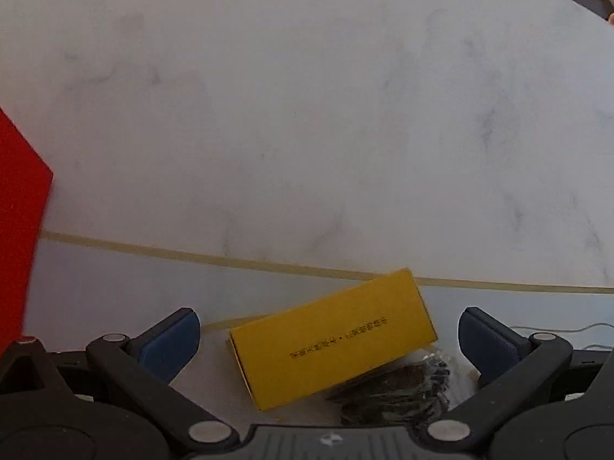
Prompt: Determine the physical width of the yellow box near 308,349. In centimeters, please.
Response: 2.9 centimeters

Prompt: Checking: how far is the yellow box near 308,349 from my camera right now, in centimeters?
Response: 12.7 centimeters

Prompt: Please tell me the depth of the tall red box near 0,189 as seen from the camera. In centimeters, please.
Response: 11.2 centimeters

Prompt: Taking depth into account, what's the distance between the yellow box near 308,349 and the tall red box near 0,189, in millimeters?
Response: 125 millimeters

